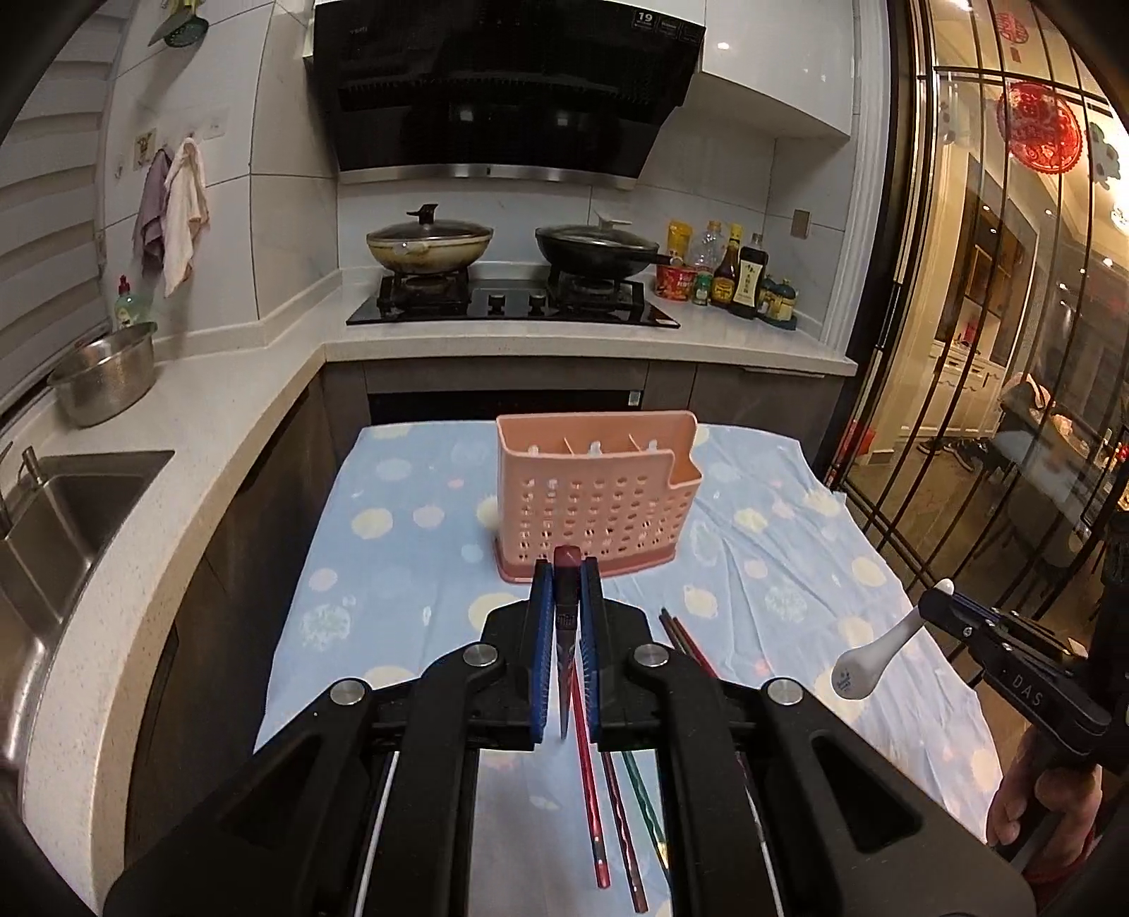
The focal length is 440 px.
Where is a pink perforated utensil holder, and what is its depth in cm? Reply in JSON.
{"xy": [609, 485], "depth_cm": 34.8}
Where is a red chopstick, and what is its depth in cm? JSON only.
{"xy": [598, 829], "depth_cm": 21.1}
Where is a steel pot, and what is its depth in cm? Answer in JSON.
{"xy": [429, 246], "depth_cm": 84.0}
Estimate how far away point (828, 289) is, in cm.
105.2
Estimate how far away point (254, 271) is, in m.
0.620
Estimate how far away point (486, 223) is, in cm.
117.0
